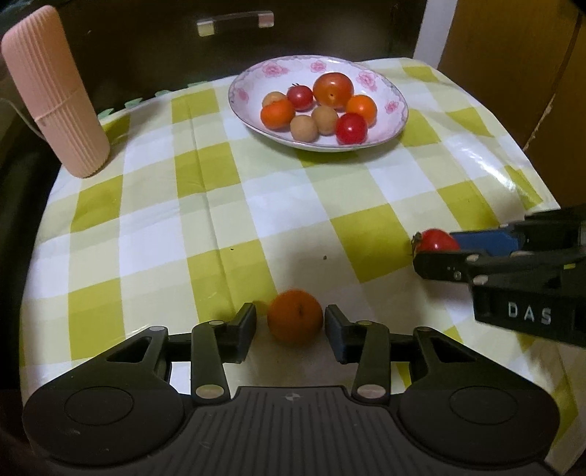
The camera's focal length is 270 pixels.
[request] Find the depth of the checked tablecloth at (227,205). [mm] Roughly is fine. Just the number.
[reply] 215
[request] Report the depth value at the point at (482,108). [mm] Roughly is fine. Just the number.
[reply] 290
[request] I want to know how far the point at (402,292) is from the camera. [mm] Roughly is fine. Just the number.
[reply] 186
[request] Camera distance of the point at (252,57)? [mm] Roughly is fine. Just the number.
[reply] 299
[request] Find out if the point at (178,350) is farther than 70 millimetres from the camera
Yes or no?
[reply] Yes
[request] I need to know: is the point at (257,75) over 380 millimetres from the camera? Yes or no?
[reply] No
[request] Work out how far the checked tablecloth at (227,205) is from the point at (482,108). [mm] Roughly is fine. Just the number.
[reply] 377
[request] Could you estimate how far the point at (104,54) is from the camera? [mm] Roughly is fine. Just the number.
[reply] 218
